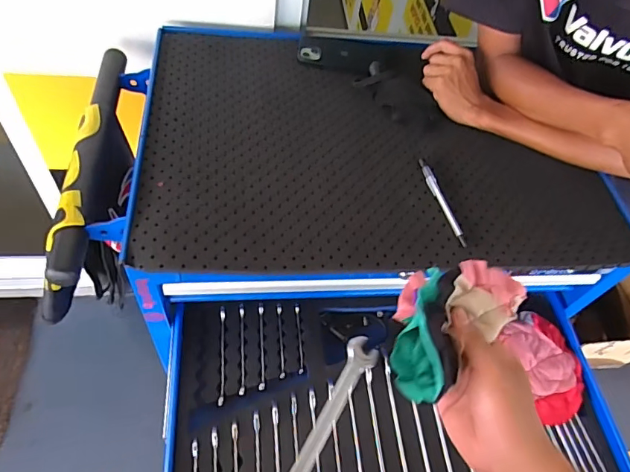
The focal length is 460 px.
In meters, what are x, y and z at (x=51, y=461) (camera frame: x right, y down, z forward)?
(-0.712, 0.609, 1.242)

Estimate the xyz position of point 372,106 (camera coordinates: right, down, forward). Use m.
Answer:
(0.091, -0.204, 0.721)

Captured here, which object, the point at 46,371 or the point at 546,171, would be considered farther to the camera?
the point at 46,371

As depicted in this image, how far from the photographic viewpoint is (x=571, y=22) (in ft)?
2.123

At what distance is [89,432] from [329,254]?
110.1 centimetres

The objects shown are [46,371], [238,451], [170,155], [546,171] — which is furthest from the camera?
[46,371]

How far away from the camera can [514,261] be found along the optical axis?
582mm

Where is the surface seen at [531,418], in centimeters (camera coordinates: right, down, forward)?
(16.7, 14.2, 35.6)

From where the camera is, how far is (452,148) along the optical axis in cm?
68.9

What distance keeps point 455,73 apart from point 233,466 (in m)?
0.624

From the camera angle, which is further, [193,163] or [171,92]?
[171,92]

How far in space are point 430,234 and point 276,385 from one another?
286 millimetres

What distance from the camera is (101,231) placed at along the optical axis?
58.5 centimetres

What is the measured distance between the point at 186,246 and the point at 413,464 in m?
0.388

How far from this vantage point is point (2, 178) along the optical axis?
6.181ft

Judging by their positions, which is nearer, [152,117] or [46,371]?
[152,117]

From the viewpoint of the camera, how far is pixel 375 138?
68.6 cm

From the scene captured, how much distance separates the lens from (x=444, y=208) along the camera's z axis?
617 mm

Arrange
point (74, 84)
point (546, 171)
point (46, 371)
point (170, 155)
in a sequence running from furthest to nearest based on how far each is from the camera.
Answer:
point (46, 371)
point (74, 84)
point (546, 171)
point (170, 155)

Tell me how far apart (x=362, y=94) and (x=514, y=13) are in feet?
0.811

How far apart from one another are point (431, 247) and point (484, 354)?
0.728 feet

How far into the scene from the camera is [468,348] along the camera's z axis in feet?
1.238

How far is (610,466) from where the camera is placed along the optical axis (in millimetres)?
605
